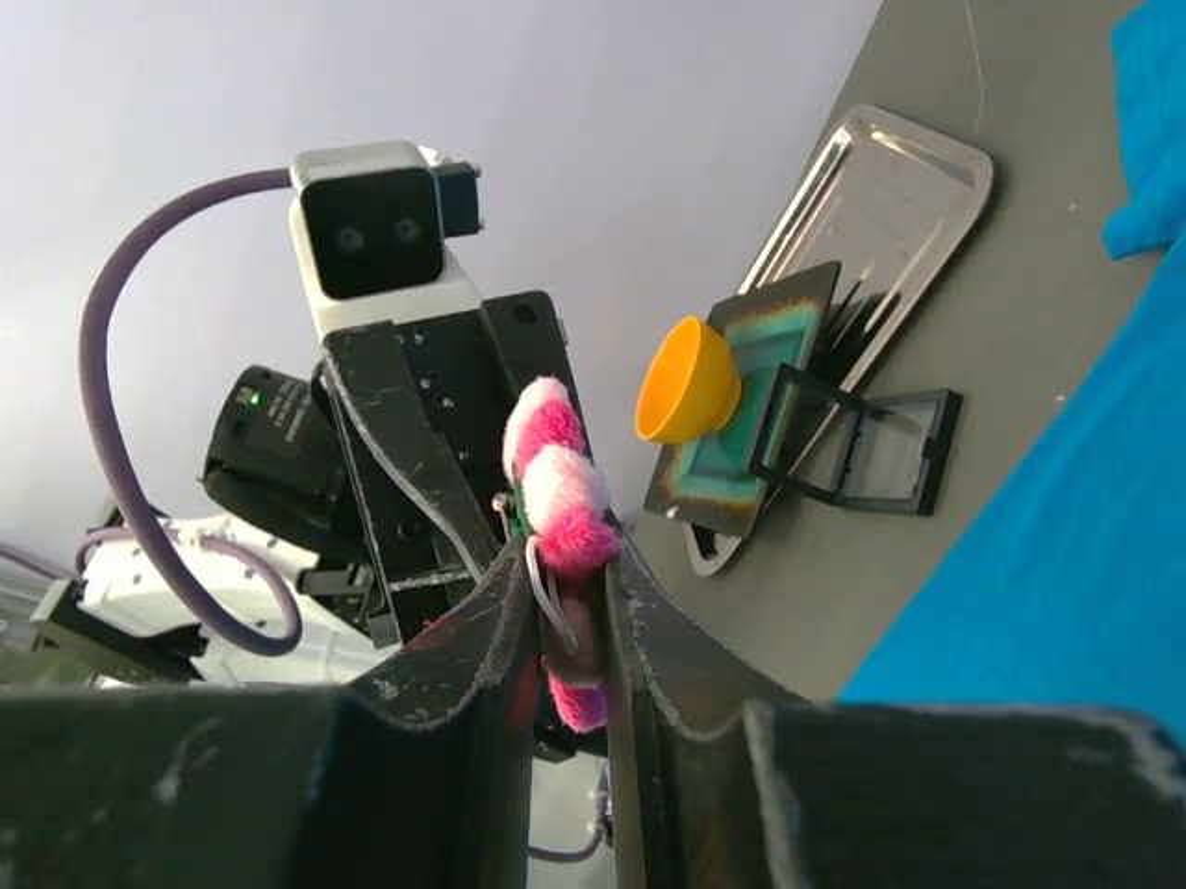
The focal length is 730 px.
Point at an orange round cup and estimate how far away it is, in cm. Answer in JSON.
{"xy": [686, 382], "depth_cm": 56.5}
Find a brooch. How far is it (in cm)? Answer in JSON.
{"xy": [555, 488], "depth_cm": 12.8}
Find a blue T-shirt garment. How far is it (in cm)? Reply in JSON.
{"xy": [1055, 593], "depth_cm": 29.5}
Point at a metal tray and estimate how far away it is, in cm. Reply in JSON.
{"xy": [890, 186], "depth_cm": 52.4}
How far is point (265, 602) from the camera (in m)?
0.397
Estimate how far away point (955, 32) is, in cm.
52.0
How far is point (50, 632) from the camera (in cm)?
42.6
